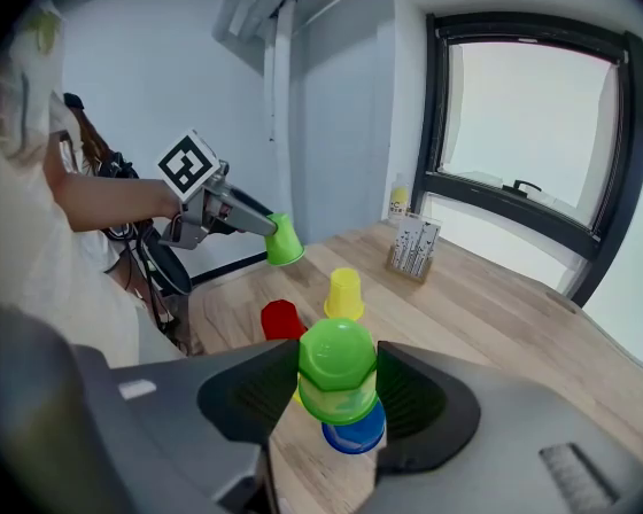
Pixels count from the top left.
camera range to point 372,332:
266 mm
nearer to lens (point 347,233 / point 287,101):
point 347,233
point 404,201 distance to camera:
594 mm
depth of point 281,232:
284 mm
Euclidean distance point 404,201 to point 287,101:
898 mm
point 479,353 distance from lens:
196 mm
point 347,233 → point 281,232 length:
340 mm
